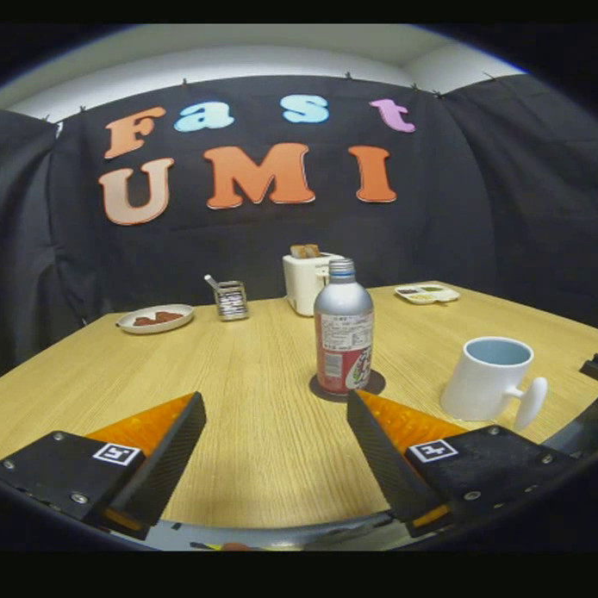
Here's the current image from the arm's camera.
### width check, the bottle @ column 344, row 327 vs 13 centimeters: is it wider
no

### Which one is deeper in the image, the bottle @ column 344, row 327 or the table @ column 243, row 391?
table

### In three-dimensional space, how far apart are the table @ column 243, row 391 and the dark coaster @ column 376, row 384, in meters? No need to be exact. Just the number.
0.16

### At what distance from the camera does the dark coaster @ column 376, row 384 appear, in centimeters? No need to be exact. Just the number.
30

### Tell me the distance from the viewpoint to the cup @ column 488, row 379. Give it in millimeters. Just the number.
168

